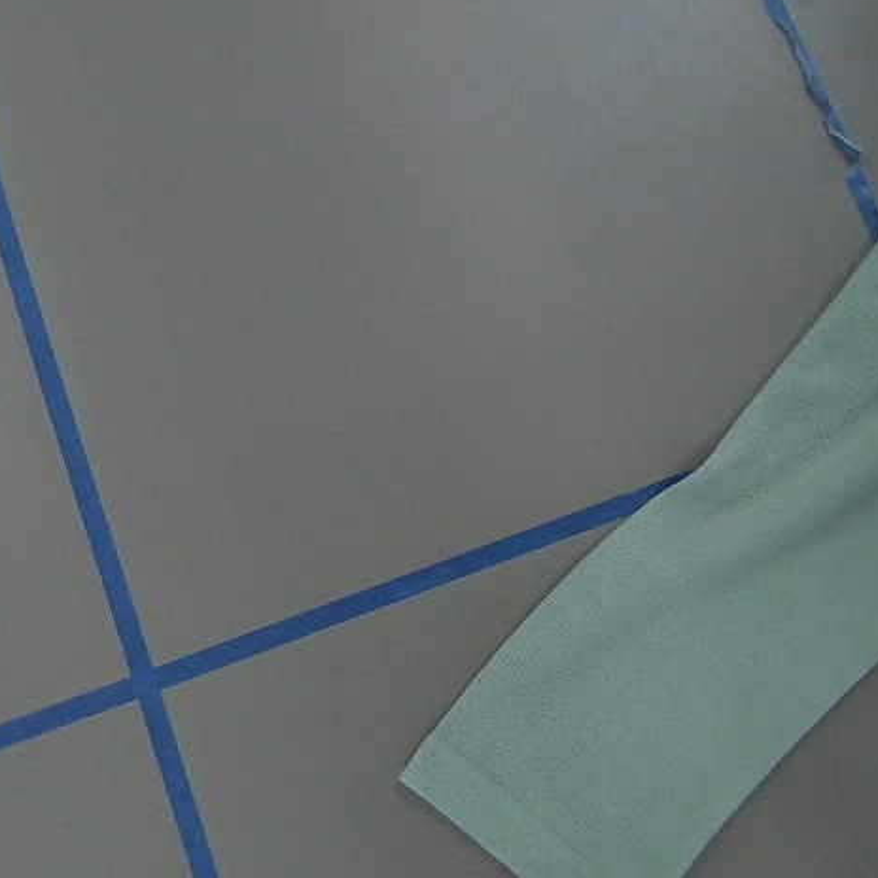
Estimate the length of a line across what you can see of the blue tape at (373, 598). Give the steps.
Physical size ≈ 24.3 cm
Edges: (160, 678), (665, 490)
Size in the image = sqrt((665 - 160)^2 + (678 - 490)^2) = 539 px
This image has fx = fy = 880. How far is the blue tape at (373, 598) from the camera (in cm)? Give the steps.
Distance = focal length * physical size / size in the image = 880 * 24.3 / 539 = 39.7 cm
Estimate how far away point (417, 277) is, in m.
0.42
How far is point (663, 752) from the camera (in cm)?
38.6
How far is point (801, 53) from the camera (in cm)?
44.8
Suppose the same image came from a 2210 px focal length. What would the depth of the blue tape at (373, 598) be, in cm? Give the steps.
Distance = focal length * physical size / size in the image = 2210 * 24.3 / 539 = 99.6 cm
